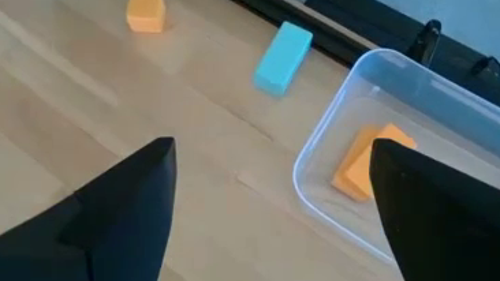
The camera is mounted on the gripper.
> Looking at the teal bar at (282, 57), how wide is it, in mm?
Maybe 33 mm.
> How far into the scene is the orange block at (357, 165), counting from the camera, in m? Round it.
Roughly 0.37 m.
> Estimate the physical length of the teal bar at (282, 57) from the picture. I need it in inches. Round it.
Looks like 3 in.
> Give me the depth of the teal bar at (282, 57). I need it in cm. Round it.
I'd say 41 cm.
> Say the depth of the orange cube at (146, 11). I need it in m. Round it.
Its depth is about 0.44 m.
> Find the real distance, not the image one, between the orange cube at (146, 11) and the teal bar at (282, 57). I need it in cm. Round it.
Looks like 14 cm.
